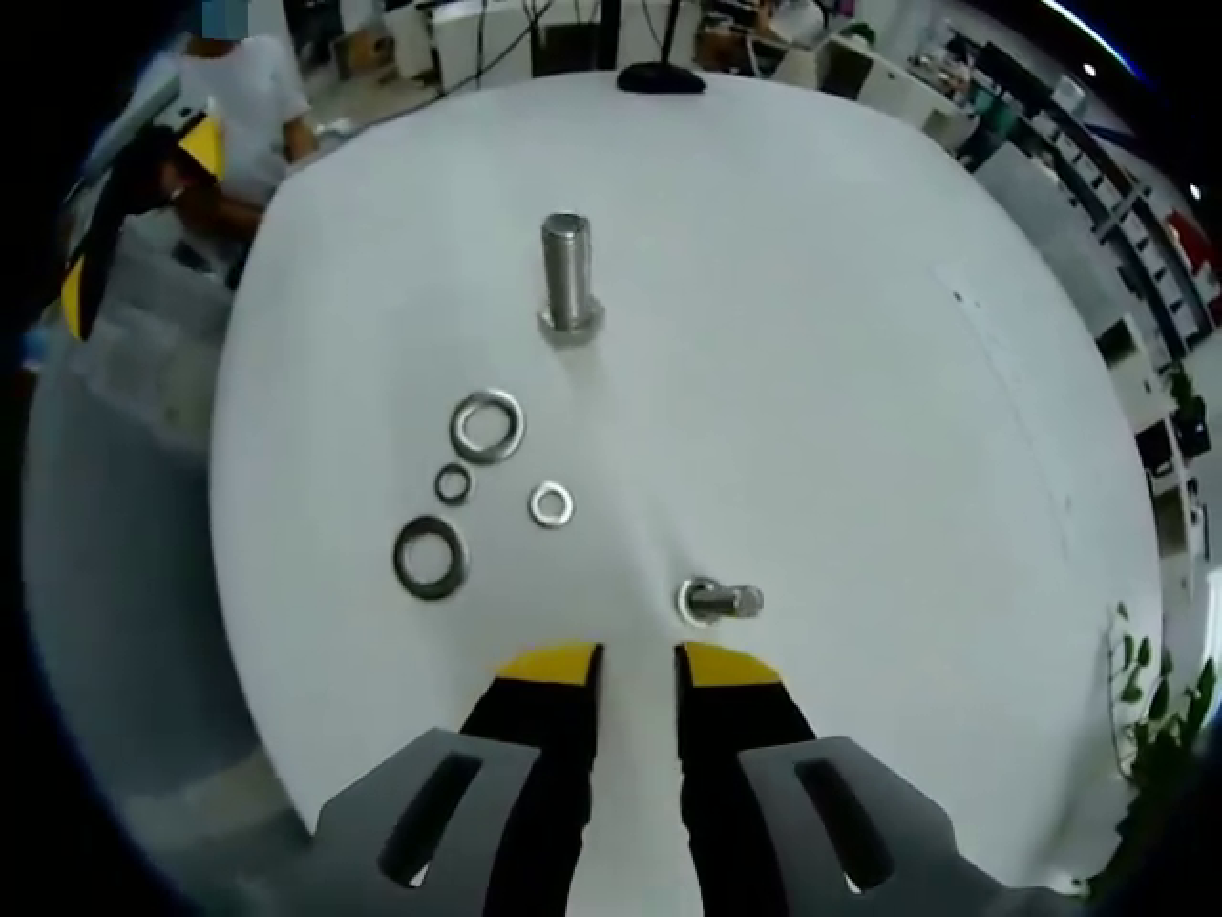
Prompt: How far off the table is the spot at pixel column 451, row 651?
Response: 0 mm

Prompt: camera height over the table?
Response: 163 mm

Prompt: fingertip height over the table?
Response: 25 mm

